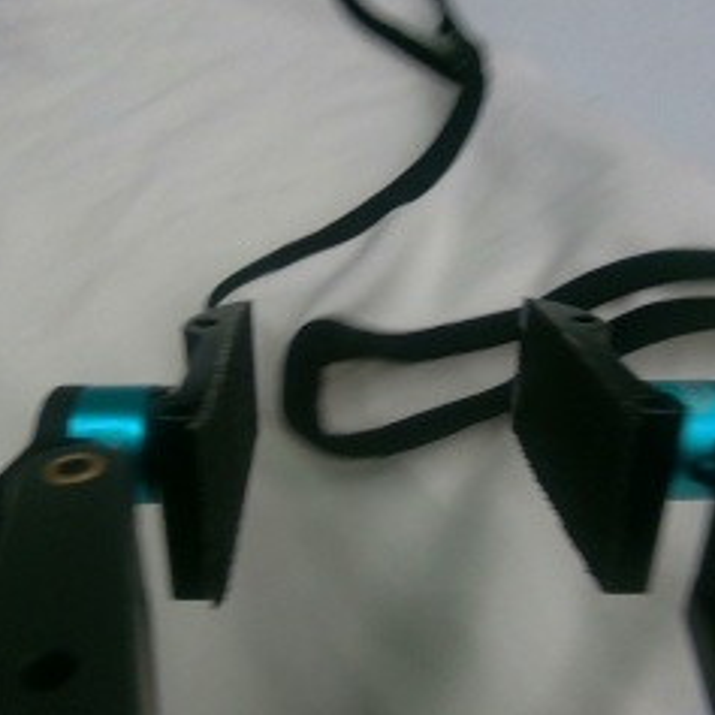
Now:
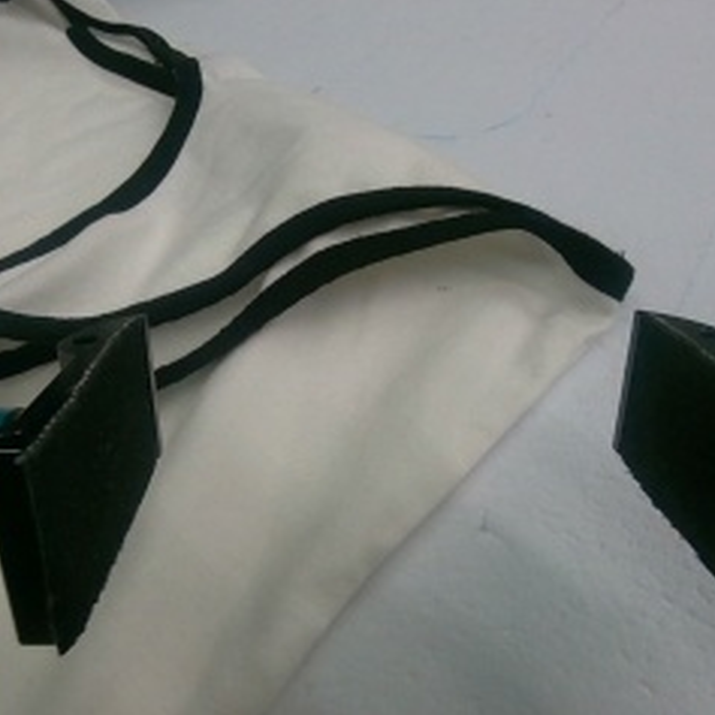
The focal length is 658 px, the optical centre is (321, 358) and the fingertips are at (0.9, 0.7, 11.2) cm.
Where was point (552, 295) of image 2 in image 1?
out of view
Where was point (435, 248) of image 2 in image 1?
out of view
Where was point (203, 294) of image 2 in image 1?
[514, 326]
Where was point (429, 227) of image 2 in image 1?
out of view
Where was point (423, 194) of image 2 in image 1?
out of view
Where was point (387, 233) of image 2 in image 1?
out of view
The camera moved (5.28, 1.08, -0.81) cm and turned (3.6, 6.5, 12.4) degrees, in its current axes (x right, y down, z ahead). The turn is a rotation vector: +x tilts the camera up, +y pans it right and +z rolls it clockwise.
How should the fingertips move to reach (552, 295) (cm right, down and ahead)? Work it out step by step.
Match in image 1: out of view, so can't triangulate
Depth: about 16.9 cm
Right of the camera = (x - centre x) * depth / focal length = (552 - 321) * 16.9 / 658 = 5.9 cm
Down from the camera = (y - centre y) * depth / focal length = (295 - 358) * 16.9 / 658 = -1.6 cm
From the fingertips = (right, down, depth) - fingertips = (5.9, -1.6, 16.9) - (0.9, 0.7, 11.2) = (5.0, -2.3, 5.7) cm
Between the fingers? no
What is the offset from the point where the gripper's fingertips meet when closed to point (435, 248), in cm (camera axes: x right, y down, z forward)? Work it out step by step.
Match in image 1: out of view, so can't triangulate
Depth: about 17.0 cm
Right of the camera = (x - centre x) * depth / focal length = (435 - 321) * 17.0 / 658 = 2.9 cm
Down from the camera = (y - centre y) * depth / focal length = (248 - 358) * 17.0 / 658 = -2.8 cm
From the fingertips = (right, down, depth) - fingertips = (2.9, -2.8, 17.0) - (0.9, 0.7, 11.2) = (2.0, -3.5, 5.8) cm
Between the fingers? no
